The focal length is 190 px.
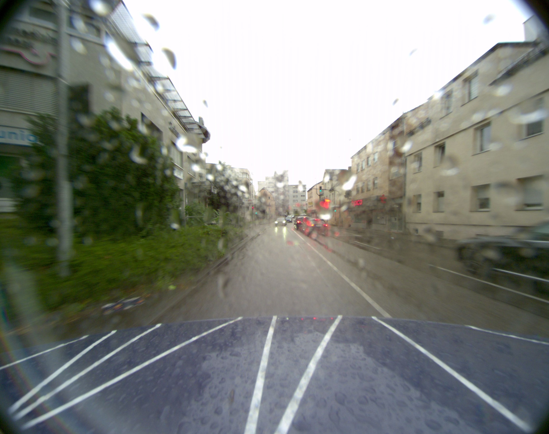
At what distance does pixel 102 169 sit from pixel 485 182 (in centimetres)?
1488

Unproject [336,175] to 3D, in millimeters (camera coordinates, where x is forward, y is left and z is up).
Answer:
(37246, -11734, 8447)

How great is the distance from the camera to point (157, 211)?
5423mm

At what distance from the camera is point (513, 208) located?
26.8 ft

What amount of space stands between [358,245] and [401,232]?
8.14 meters

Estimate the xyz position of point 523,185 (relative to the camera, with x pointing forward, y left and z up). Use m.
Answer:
(8.09, -10.38, 1.40)

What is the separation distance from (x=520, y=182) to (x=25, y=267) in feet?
49.7

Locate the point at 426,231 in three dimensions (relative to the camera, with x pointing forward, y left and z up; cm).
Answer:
(1312, -1030, -84)

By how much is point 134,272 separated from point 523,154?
14108 millimetres

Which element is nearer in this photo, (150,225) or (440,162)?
(150,225)

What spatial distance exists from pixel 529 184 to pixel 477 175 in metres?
1.94

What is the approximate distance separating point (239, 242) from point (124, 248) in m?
7.04

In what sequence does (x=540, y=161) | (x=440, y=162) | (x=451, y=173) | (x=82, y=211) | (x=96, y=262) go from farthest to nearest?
(x=440, y=162), (x=451, y=173), (x=540, y=161), (x=82, y=211), (x=96, y=262)

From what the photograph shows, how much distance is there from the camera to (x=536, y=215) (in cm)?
744

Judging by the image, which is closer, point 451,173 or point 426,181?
point 451,173

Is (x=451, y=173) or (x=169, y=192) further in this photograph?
(x=451, y=173)

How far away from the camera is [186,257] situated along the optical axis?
5.11 metres

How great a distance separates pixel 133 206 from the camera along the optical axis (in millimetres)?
4848

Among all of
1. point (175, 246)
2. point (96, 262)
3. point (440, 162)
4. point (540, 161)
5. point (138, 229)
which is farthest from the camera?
point (440, 162)

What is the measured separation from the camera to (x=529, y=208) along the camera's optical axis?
8.00m

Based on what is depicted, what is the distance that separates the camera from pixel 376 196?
2025 centimetres

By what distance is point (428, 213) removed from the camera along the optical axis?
12892mm

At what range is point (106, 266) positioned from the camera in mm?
3673
